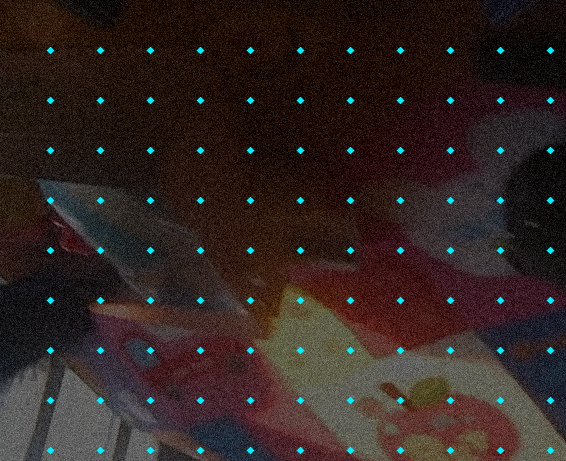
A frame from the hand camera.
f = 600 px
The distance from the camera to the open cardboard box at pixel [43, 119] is 24 cm.
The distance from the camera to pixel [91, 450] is 323 cm.
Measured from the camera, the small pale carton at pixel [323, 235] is 36 cm away.
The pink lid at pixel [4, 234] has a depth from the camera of 36 cm.
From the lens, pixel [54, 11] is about 24 cm away.
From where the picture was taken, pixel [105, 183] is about 22 cm away.
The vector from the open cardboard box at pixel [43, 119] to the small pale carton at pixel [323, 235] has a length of 18 cm.
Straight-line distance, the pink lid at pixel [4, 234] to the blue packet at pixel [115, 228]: 14 cm.
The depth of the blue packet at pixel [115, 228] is 27 cm.
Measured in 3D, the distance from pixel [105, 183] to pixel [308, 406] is 40 cm.
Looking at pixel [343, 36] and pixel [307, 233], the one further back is pixel [307, 233].
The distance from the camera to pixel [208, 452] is 70 cm.
